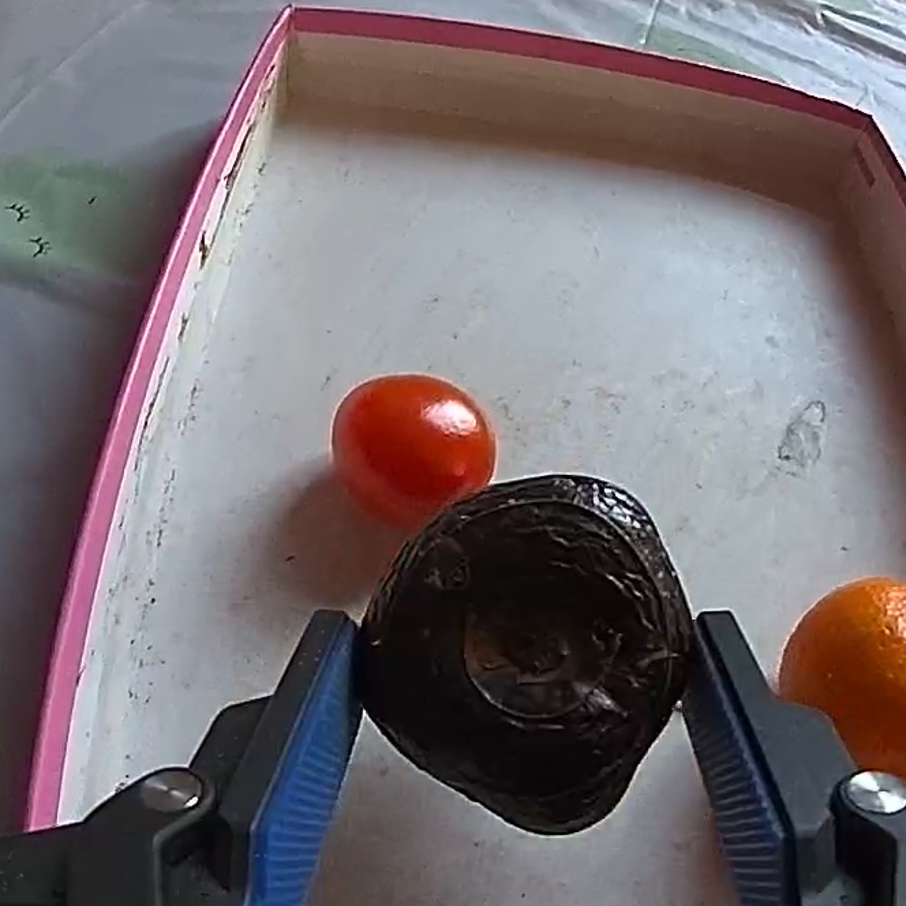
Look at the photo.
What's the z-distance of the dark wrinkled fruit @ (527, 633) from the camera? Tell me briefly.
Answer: From the viewpoint of this photo, the dark wrinkled fruit @ (527, 633) is 0.110 meters away.
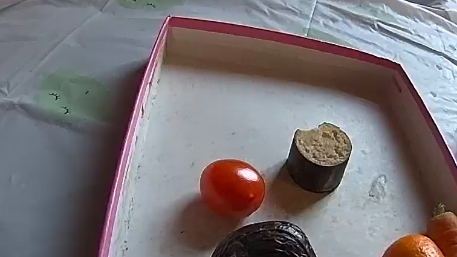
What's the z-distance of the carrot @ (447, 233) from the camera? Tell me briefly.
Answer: From the viewpoint of this photo, the carrot @ (447, 233) is 0.185 meters away.
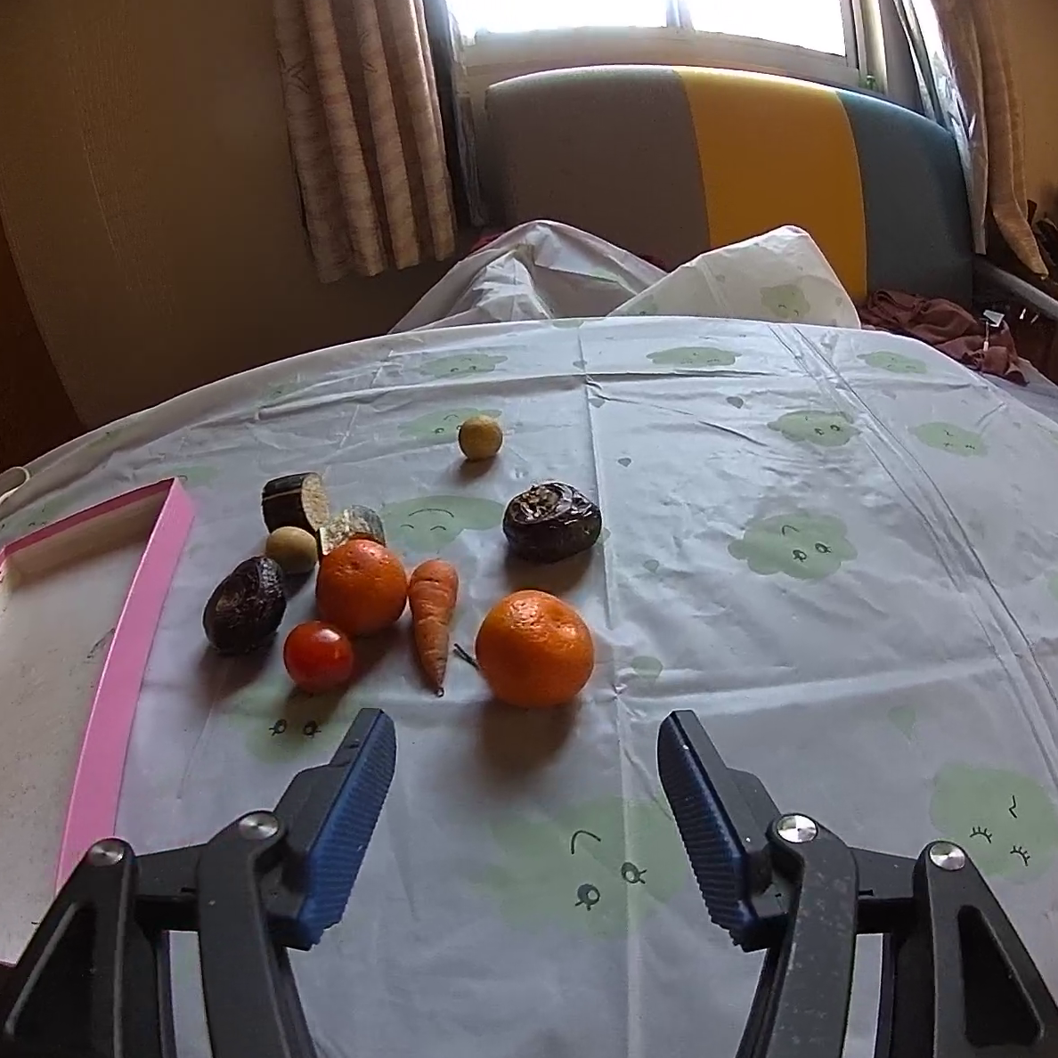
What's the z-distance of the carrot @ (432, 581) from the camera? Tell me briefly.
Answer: From the viewpoint of this photo, the carrot @ (432, 581) is 0.219 meters away.
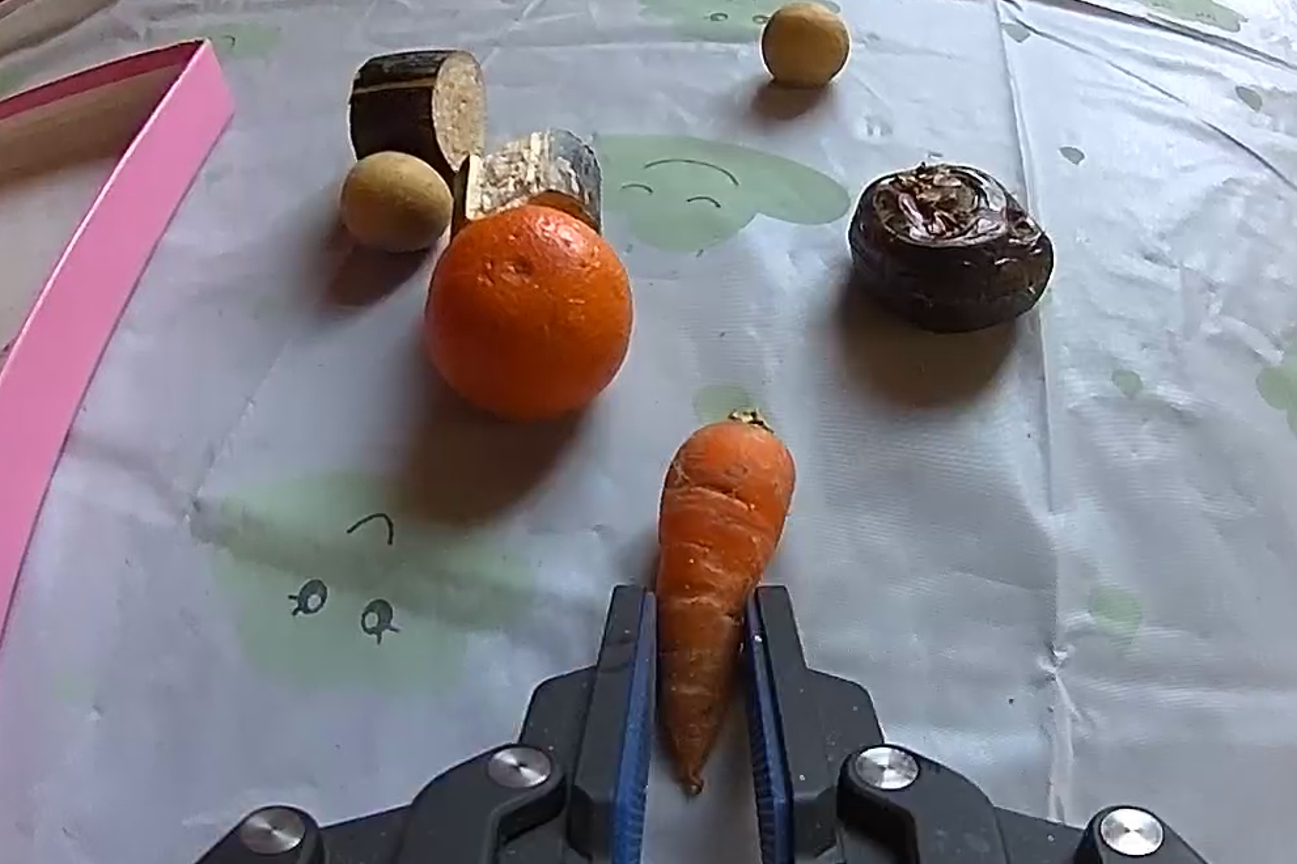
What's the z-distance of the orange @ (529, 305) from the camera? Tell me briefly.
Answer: From the viewpoint of this photo, the orange @ (529, 305) is 0.133 meters away.
